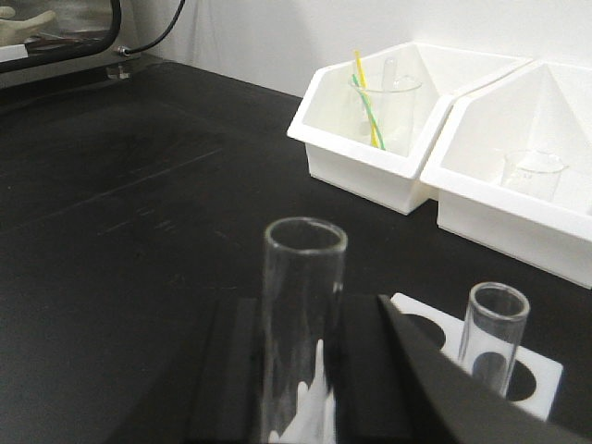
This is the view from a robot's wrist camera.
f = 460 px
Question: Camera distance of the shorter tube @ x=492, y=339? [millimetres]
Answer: That's 201 mm.

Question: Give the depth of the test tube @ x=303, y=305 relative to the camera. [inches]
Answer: The test tube @ x=303, y=305 sits about 4.0 in away.

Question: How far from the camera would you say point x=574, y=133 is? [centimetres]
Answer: Somewhere near 51.7 cm.

